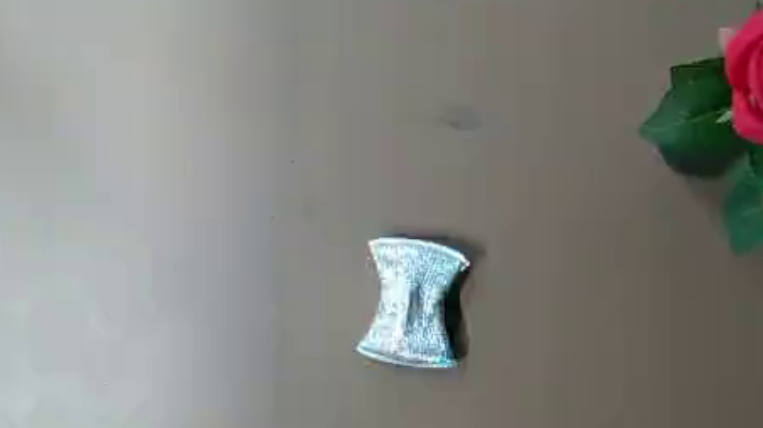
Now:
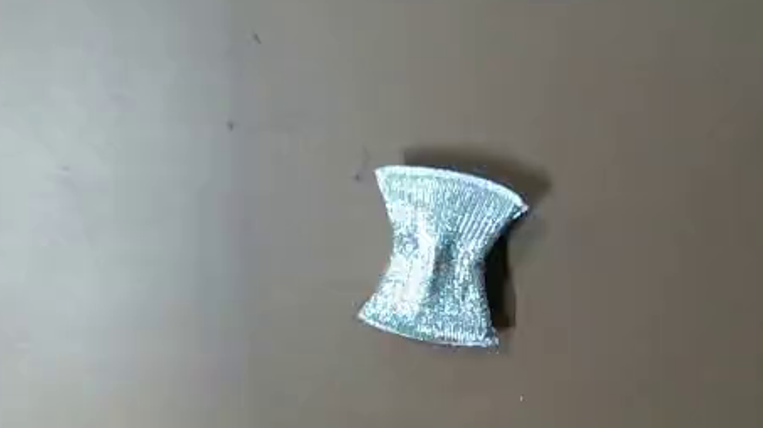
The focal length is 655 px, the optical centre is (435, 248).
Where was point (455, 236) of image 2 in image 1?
[422, 283]
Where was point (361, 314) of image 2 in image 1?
[358, 346]
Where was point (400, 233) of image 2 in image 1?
[385, 284]
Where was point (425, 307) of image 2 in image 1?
[403, 338]
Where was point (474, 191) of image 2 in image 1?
[433, 252]
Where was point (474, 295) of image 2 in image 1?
[437, 328]
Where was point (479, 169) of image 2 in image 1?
[436, 239]
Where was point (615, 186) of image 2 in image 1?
[529, 249]
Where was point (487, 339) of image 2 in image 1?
[449, 361]
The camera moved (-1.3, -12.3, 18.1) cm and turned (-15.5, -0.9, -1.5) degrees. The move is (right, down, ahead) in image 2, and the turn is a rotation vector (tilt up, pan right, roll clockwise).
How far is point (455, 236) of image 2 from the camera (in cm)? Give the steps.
In image 1: (422, 283)
Lens distortion: small
Corrected for the turn = (422, 283) rotated by (15.5, 0.9, 1.5) degrees = (434, 103)
Shift in y = 103 - 236 = -133 px
Pixels from centre = 103 - 248 = -145 px
Depth = (focal length * move down - pixels from centre * move ahead) / shift = (655 * (-12.3) - (-145) * 18.1) / (-133) = (-8056.5 - (-2624.5)) / (-133) = -5432 / (-133) = 40.8 cm
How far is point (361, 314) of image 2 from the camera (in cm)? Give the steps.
In image 1: (358, 346)
Lens distortion: small
Corrected for the turn = (358, 346) rotated by (15.5, 0.9, 1.5) degrees = (369, 166)
Shift in y = 166 - 314 = -148 px
Pixels from centre = 166 - 248 = -82 px
Depth = (focal length * move down - pixels from centre * move ahead) / shift = (655 * (-12.3) - (-82) * 18.1) / (-148) = (-8056.5 - (-1484.2)) / (-148) = -6572.3 / (-148) = 44.4 cm
